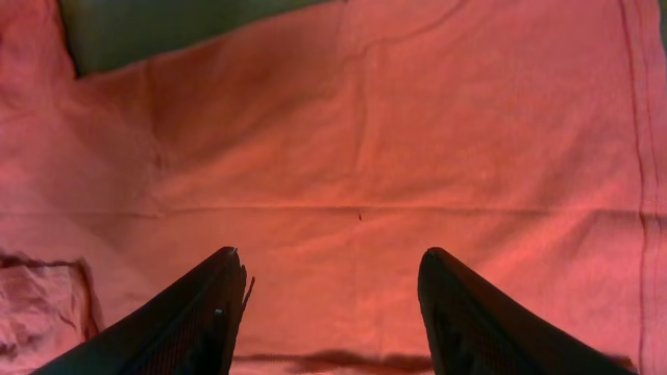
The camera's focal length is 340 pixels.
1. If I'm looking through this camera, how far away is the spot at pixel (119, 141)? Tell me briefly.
Roughly 11.5 in from the viewpoint.
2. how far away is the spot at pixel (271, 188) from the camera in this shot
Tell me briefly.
9.8 in or so.
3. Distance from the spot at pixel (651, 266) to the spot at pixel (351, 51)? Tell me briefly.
approx 8.4 in
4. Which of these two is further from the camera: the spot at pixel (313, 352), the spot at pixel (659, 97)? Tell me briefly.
That's the spot at pixel (313, 352).
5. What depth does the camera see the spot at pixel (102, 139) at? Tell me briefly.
The depth is 11.8 in.
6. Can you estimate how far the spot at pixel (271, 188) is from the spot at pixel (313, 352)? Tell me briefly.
Around 5.0 in, point to point.
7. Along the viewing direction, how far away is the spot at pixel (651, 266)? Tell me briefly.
About 7.1 in from the camera.
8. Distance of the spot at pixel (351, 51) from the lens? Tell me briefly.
8.9 in from the camera.
